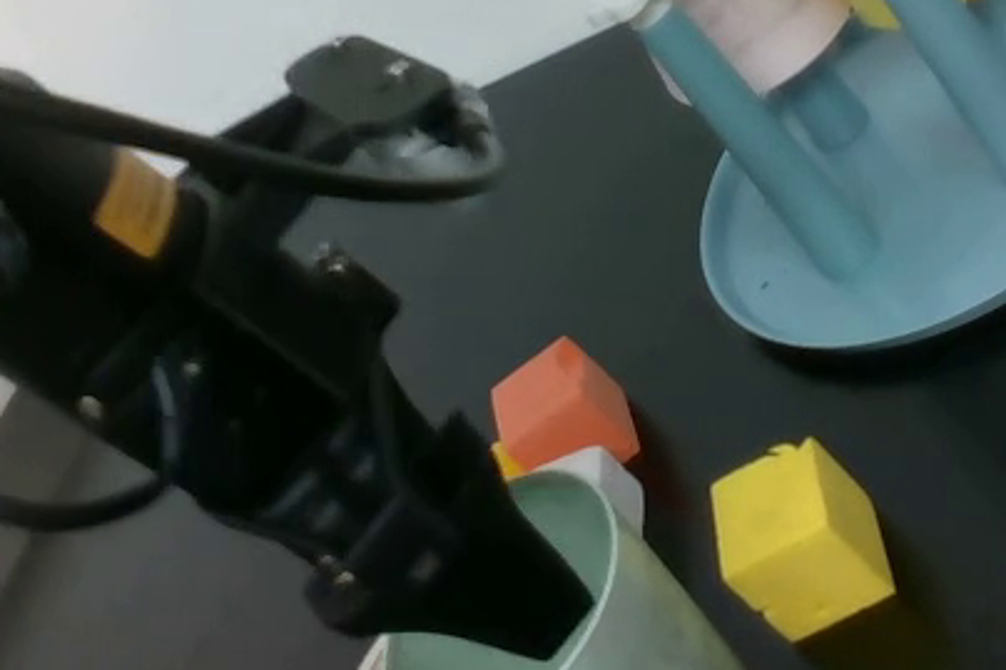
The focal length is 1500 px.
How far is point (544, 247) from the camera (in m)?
0.642
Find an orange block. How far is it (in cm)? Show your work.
Position in the image: (566, 404)
Endpoints: (494, 412), (623, 396)
Size in the image = sqrt((623 - 494)**2 + (412 - 396)**2) = 130 px
True size ~ 4.5 cm
Distance from the camera = focal length * true size / size in the image = 1500 * 4.5 / 130 = 51.9 cm
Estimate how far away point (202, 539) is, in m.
0.658
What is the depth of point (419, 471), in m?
0.359
